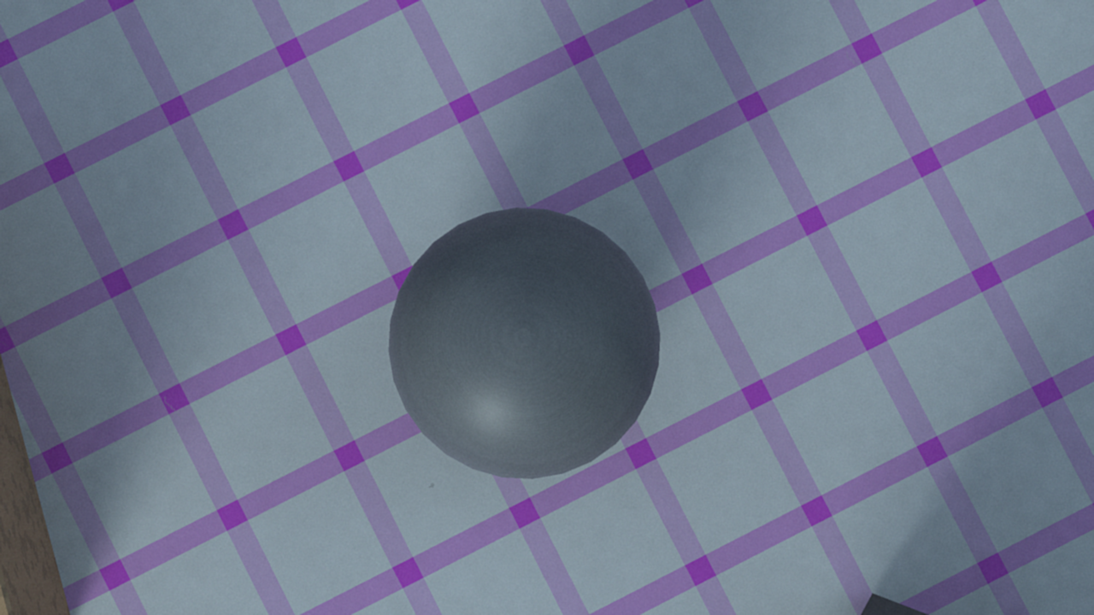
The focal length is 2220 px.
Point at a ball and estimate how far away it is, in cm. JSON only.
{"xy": [524, 342], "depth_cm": 43.6}
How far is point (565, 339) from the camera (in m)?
0.437
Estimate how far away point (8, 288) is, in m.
0.493
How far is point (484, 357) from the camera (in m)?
0.437
